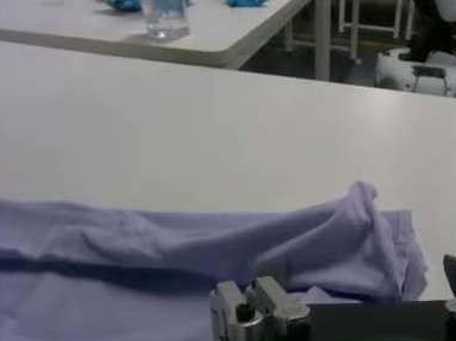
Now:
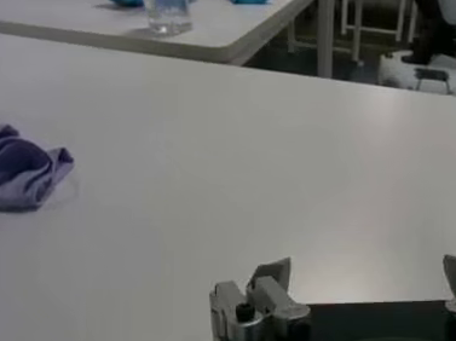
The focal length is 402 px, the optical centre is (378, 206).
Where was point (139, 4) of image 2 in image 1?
[138, 9]
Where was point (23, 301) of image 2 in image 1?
[37, 300]
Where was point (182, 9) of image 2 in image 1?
[179, 13]
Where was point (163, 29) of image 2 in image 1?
[162, 34]
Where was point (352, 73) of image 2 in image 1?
[350, 70]
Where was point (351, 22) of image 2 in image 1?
[348, 20]
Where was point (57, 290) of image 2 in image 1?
[68, 289]
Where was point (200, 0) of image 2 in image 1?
[197, 4]
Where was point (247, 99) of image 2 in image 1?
[244, 103]
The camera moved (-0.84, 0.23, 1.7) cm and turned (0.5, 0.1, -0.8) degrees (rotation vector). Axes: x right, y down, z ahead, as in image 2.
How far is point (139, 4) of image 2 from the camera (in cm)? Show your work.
In image 1: (138, 9)
Lens distortion: small
Without the rotation = (138, 9) rotated by (-0.5, -0.1, 0.8) degrees = (141, 10)
Shift in y = 10 - 4 = 6 px, too small to triangulate
Depth by eye: about 78.4 cm
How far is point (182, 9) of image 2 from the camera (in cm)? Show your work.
In image 1: (179, 13)
Lens distortion: small
Without the rotation = (179, 13) rotated by (-0.5, -0.1, 0.8) degrees = (182, 14)
Shift in y = 14 - 9 = 5 px, too small to triangulate
Depth by eye: about 65.9 cm
